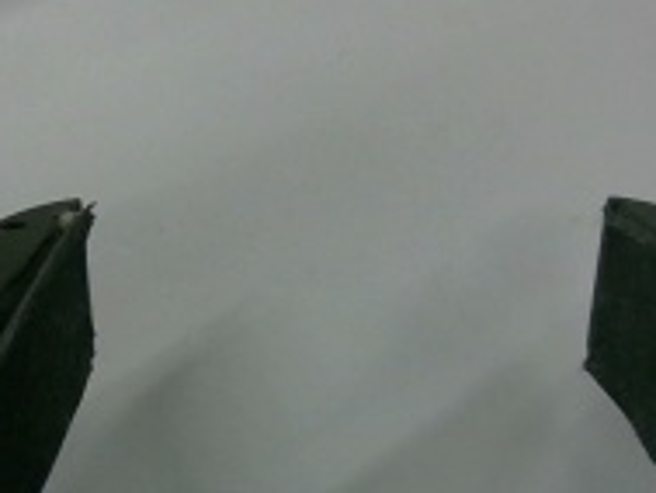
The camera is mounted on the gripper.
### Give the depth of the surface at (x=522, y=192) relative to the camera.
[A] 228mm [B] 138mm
[B] 138mm

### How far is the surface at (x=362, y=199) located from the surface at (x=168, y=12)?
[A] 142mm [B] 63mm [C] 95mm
[B] 63mm

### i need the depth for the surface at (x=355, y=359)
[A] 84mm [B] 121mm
[B] 121mm

